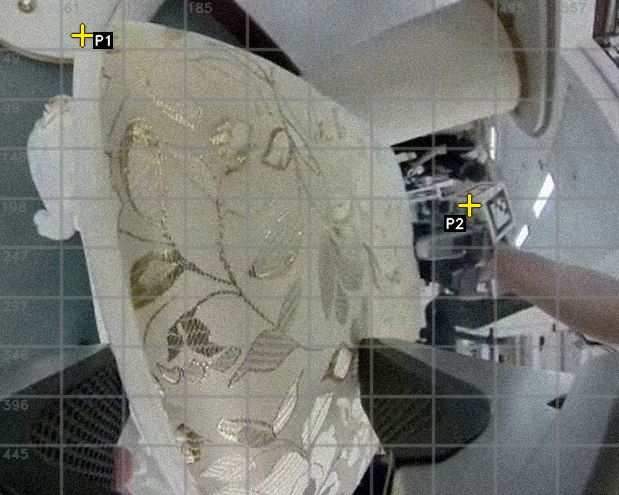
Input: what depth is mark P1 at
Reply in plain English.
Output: The depth is 8.2 inches.
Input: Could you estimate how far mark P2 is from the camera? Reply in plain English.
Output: It's roughly 12.7 inches from the lens.
